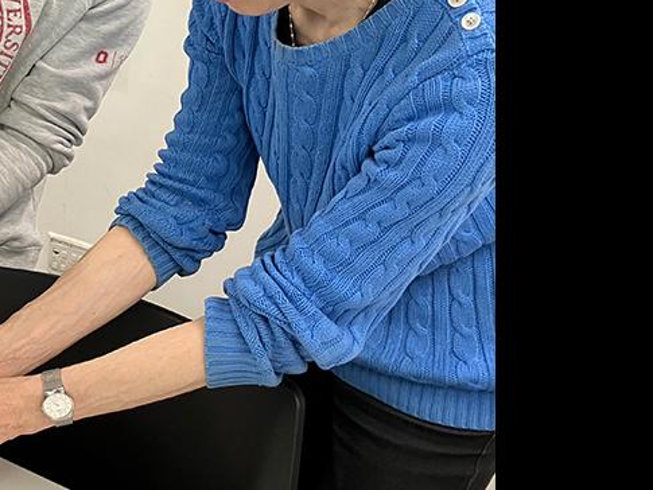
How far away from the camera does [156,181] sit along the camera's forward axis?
1.27 metres

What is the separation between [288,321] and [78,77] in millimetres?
542

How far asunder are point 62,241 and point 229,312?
1.55m

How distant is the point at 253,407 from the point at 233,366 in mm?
159

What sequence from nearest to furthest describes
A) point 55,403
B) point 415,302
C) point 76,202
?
point 55,403 < point 415,302 < point 76,202

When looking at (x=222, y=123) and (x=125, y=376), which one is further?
(x=222, y=123)

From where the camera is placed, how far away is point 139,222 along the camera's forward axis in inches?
49.4

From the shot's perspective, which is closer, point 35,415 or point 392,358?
point 35,415

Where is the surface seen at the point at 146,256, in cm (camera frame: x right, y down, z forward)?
(-20, 2, 125)

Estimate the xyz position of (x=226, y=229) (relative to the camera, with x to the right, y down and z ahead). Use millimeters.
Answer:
(-115, -17, 1323)

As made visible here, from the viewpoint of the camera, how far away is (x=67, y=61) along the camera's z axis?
1383 mm

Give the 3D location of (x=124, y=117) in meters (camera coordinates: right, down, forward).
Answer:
(-0.42, -0.27, 2.33)

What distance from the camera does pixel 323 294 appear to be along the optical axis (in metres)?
1.03

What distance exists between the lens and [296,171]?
118cm

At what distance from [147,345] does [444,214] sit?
298mm

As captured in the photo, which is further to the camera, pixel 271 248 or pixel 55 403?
pixel 271 248

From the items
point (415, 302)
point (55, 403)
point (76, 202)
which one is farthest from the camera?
point (76, 202)

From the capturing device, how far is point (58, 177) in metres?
2.44

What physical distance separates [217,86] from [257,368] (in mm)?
362

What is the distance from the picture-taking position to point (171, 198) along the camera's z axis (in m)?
1.26

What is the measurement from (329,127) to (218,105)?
183mm

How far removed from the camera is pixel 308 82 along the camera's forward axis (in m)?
1.11

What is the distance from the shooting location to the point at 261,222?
7.38 ft
